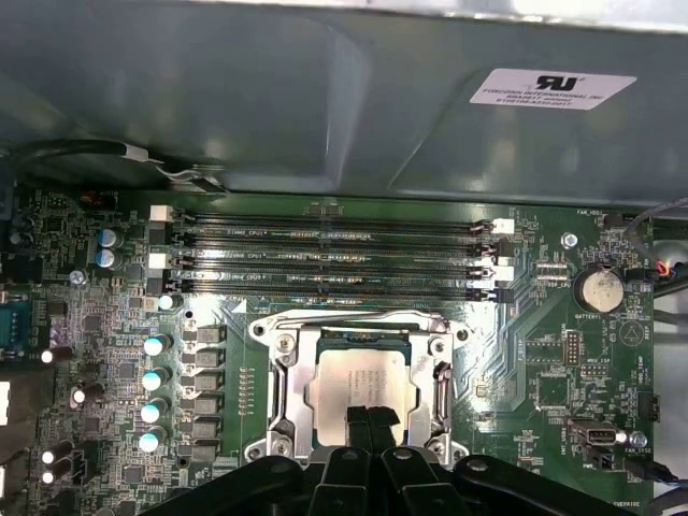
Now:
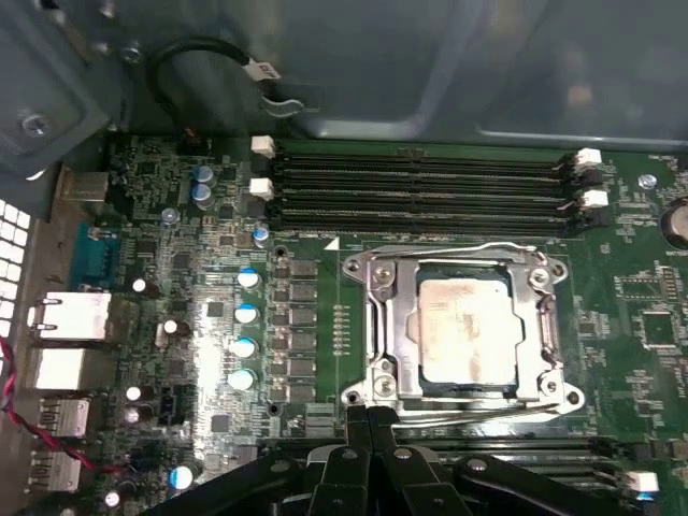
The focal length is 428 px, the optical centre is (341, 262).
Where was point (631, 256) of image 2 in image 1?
[539, 319]
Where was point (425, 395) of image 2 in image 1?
hidden
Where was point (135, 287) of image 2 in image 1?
[44, 358]
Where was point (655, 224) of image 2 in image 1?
[569, 285]
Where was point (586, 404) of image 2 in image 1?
hidden
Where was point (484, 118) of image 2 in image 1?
[396, 184]
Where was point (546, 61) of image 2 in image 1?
[443, 159]
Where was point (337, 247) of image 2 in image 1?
[244, 310]
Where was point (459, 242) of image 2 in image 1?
[367, 305]
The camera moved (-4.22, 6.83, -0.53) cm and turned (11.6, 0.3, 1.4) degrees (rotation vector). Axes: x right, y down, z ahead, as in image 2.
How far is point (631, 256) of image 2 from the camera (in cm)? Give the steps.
Match in image 1: (539, 319)
Lens distortion: small
With the camera's turn undone = (539, 319) rotated by (-11.6, -0.3, -1.4) degrees = (548, 405)
Shift in y = 405 − 256 = 149 px
Pixels from centre = 405 − 262 = 143 px
Depth = (focal length × move down − pixels from centre × move ahead) ÷ shift = (428 × 6.83 − 143 × (-0.53)) ÷ 149 = (2923.24 − (-75.79)) ÷ 149 = 2999.03 ÷ 149 = 20.1 cm
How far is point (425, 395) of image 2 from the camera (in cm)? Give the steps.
Match in image 1: hidden, so can't triangulate
Depth by eye ≈ 17.4 cm
